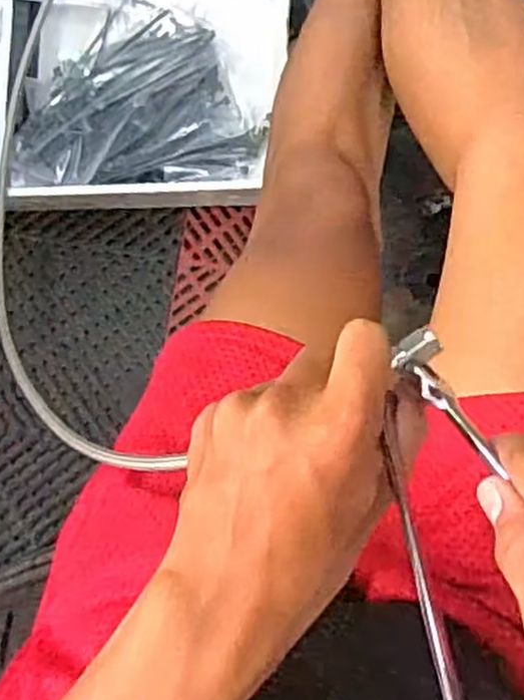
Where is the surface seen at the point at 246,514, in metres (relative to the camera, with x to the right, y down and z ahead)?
(-0.005, 0.054, 0.273)

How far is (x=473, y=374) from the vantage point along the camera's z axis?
18.31 inches

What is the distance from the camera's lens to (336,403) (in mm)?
263

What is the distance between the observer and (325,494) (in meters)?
0.265

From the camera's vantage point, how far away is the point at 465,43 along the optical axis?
488 mm

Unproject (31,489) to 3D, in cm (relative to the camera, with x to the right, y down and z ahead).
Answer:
(-23.6, 13.6, 80.1)

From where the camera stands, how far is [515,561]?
0.838 ft

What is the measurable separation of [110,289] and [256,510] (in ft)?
1.777

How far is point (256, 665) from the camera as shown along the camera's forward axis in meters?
0.280

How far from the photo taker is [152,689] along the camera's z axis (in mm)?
280

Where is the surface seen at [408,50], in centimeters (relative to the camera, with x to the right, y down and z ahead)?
(10.6, -21.7, 51.7)

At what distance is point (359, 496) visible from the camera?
276 mm

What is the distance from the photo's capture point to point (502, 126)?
0.463 meters

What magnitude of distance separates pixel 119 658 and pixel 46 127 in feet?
1.834
